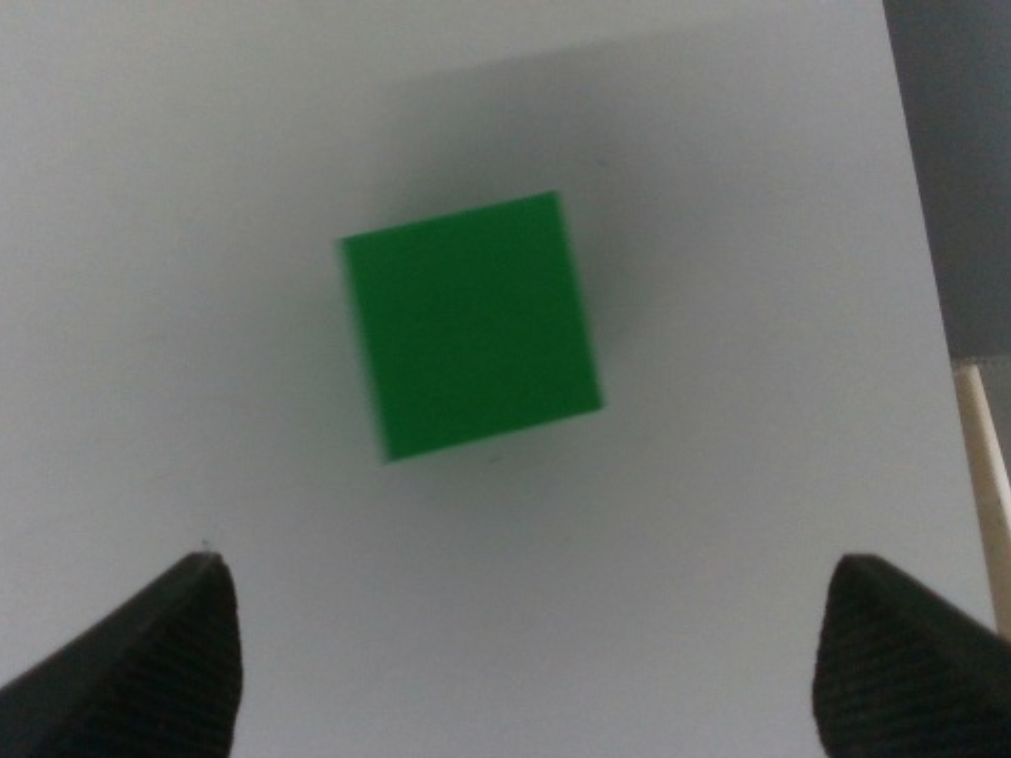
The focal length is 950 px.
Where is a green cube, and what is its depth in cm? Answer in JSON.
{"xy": [472, 323], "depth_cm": 20.4}
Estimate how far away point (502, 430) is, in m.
0.207
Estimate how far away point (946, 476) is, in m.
0.266
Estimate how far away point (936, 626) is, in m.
0.096
